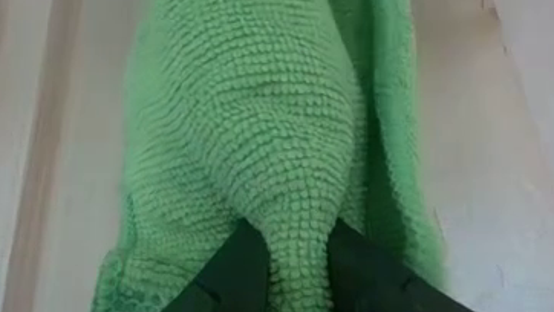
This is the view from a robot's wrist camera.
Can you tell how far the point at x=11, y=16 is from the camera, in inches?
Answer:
Maybe 7.8 inches.
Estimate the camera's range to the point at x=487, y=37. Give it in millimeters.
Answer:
178 millimeters.
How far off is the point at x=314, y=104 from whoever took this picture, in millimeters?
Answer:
109 millimeters or so.
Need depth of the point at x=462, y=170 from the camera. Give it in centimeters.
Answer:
15.9 centimeters, roughly.
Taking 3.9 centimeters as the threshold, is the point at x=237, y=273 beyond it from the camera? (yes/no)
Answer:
Yes.
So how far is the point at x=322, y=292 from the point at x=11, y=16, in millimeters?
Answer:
roughly 181 millimeters
